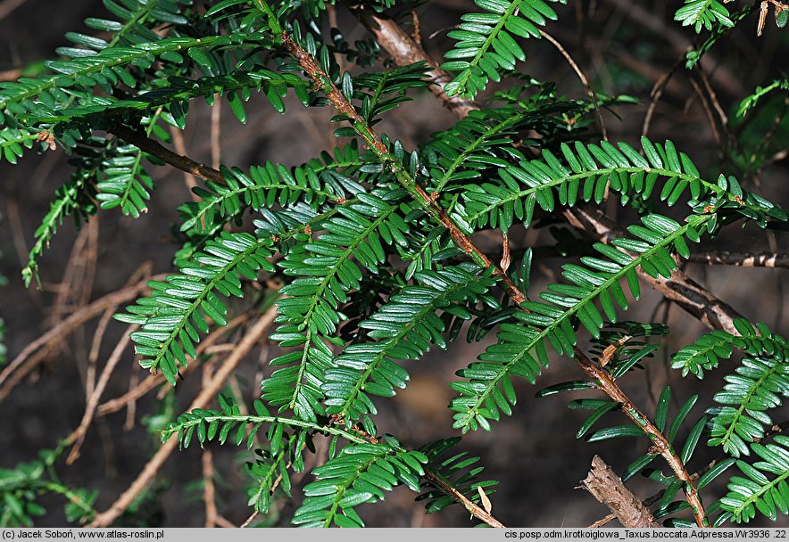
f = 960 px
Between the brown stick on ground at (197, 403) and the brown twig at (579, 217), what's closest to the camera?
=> The brown twig is nearer the lens.
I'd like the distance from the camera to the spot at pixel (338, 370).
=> Approximately 20.0 centimetres.
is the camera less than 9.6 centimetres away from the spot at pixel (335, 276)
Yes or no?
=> no
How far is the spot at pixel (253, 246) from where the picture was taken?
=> 21.5 centimetres or so.
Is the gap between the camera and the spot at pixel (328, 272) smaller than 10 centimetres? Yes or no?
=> no
